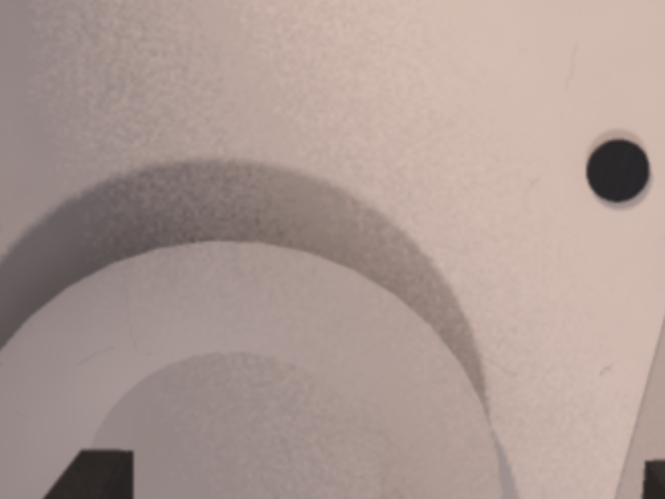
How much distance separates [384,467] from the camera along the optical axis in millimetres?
292

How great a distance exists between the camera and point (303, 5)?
272 millimetres

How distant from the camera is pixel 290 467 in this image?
293 millimetres

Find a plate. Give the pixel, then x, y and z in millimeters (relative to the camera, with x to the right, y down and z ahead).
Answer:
(250, 473), at (-24, 66, 293)

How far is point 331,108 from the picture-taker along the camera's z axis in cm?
27.7

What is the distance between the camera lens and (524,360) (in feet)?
0.96

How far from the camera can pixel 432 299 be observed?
28.8 centimetres

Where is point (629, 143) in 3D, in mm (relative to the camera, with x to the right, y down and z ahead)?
(86, -31, 278)

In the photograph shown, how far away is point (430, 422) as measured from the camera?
283 mm

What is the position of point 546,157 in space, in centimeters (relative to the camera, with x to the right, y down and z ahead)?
(6.2, -2.7, 28.1)

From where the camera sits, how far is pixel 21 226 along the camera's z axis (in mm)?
282

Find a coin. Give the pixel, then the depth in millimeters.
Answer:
(617, 171), 280 millimeters
